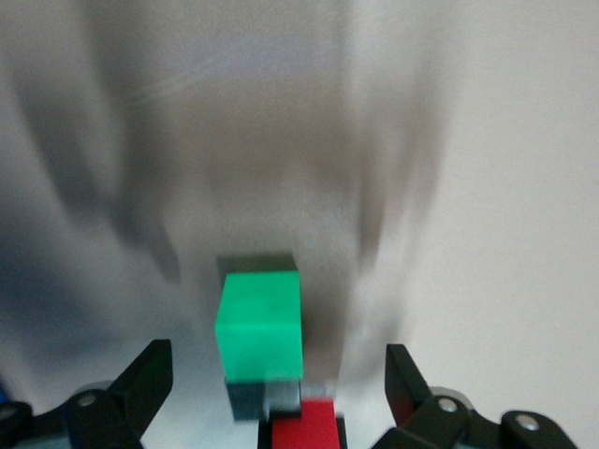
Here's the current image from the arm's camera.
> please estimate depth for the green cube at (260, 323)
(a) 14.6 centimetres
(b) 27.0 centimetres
(a) 14.6 centimetres
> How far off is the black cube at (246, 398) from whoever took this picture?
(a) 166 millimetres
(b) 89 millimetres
(a) 166 millimetres
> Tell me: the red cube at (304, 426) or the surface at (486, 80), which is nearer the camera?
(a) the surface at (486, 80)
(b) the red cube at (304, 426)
(a) the surface at (486, 80)
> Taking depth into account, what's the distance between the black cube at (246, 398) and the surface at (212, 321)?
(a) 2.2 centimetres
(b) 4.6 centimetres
(b) 4.6 centimetres
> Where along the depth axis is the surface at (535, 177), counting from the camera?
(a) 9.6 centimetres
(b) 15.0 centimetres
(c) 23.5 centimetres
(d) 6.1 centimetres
(b) 15.0 centimetres
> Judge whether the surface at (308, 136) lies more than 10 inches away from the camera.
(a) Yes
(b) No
(b) No
